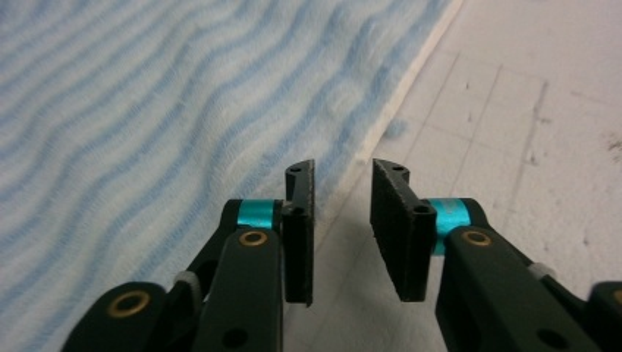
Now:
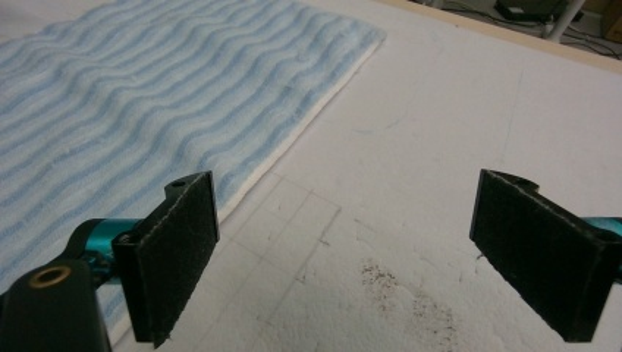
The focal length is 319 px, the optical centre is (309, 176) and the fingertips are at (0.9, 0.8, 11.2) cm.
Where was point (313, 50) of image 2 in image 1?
out of view
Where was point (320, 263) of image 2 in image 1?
[548, 142]
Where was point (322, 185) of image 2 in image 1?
[511, 59]
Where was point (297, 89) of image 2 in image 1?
out of view
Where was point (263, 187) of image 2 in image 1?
[437, 65]
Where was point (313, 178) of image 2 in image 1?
[496, 52]
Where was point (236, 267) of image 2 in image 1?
[444, 152]
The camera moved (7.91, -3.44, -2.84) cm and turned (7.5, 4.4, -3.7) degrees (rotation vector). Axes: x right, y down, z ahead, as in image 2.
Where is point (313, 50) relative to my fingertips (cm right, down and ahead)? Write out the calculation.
In image 1: out of view, so can't triangulate
Estimated depth: about 28.2 cm
Right of the camera = (x - centre x) * depth / focal length = (313 - 309) * 28.2 / 319 = 0.4 cm
Down from the camera = (y - centre y) * depth / focal length = (50 - 176) * 28.2 / 319 = -11.1 cm
Offset = (right, down, depth) - fingertips = (0.4, -11.1, 28.2) - (0.9, 0.8, 11.2) = (-0.5, -11.9, 17.0) cm
Is that point where the fingertips would close? no
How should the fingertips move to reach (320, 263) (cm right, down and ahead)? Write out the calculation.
In image 1: (548, 142)
Lens distortion: small
Without the rotation = (548, 142) rotated by (-7.5, -4.4, 3.7) degrees = (512, 198)
Shift in x = 512 - 320 = 192 px
Pixels from centre = 512 - 309 = 203 px
Depth = (focal length * move right - pixels from centre * move ahead) / shift = (319 * 7.91 - 203 * (-2.84)) / 192 = (2523.29 - (-576.52)) / 192 = 3099.81 / 192 = 16.1 cm
Right of the camera = (x - centre x) * depth / focal length = (320 - 309) * 16.1 / 319 = 0.6 cm
Down from the camera = (y - centre y) * depth / focal length = (263 - 176) * 16.1 / 319 = 4.4 cm
Offset = (right, down, depth) - fingertips = (0.6, 4.4, 16.1) - (0.9, 0.8, 11.2) = (-0.3, 3.6, 4.9) cm
Is that point where the fingertips would close? no
